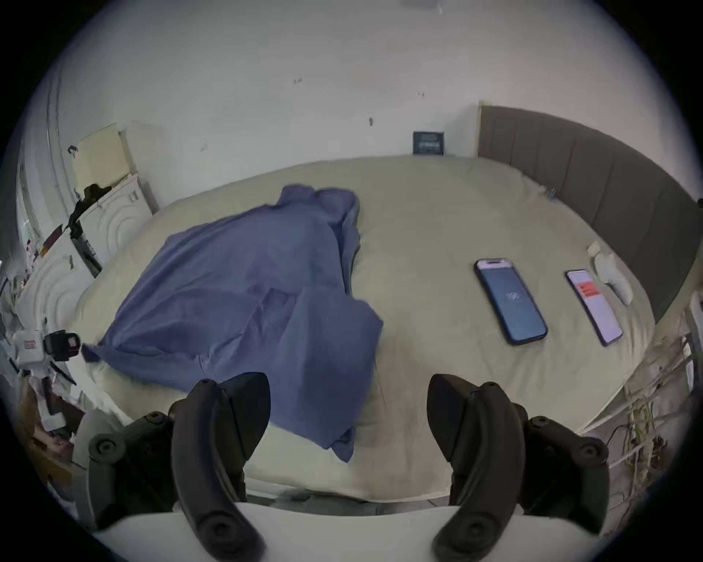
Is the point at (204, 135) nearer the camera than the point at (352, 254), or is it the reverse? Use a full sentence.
Between the point at (204, 135) and the point at (352, 254), the one closer to the camera is the point at (352, 254).
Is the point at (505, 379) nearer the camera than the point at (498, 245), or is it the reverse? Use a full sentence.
Between the point at (505, 379) and the point at (498, 245), the one closer to the camera is the point at (505, 379).
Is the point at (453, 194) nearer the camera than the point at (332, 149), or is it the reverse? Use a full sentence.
Between the point at (453, 194) and the point at (332, 149), the one closer to the camera is the point at (453, 194).
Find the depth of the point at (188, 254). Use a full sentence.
The point at (188, 254) is at a depth of 37.7 cm.
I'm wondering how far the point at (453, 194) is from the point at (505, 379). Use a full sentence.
The actual distance between the point at (505, 379) and the point at (453, 194) is close to 46.7 cm.
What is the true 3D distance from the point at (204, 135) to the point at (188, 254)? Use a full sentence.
In the real scene, the point at (204, 135) and the point at (188, 254) are separated by 104.4 cm, point to point.
